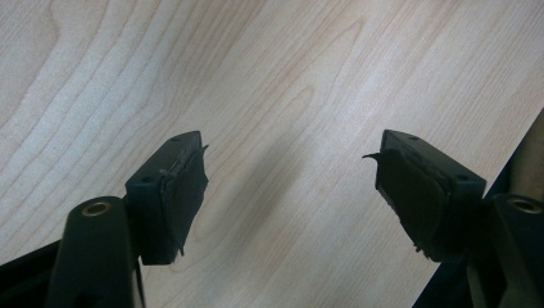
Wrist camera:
> Depth difference? the point at (x=264, y=100) vs. the point at (x=426, y=214). In cm, please.
7.6
> Can you tell how far the point at (x=213, y=279) is from the camera, in cm?
15.3
> Which is at less depth: the point at (x=198, y=164) or the point at (x=277, y=25)?
point at (x=198, y=164)
> Check: the point at (x=229, y=87) nearer than 6 cm to camera?
No
